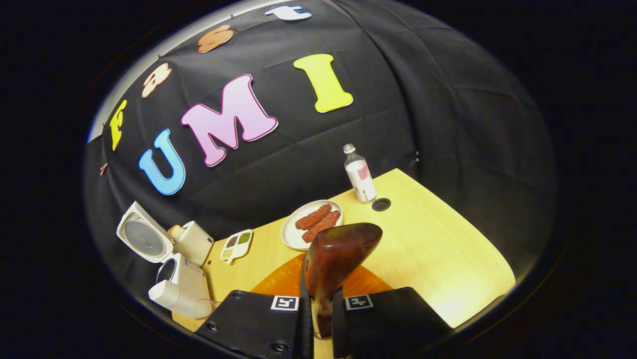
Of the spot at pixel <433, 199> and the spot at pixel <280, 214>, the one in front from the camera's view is the spot at pixel <433, 199>.
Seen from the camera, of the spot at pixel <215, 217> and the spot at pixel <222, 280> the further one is the spot at pixel <215, 217>.
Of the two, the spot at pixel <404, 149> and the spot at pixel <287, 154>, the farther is the spot at pixel <404, 149>.
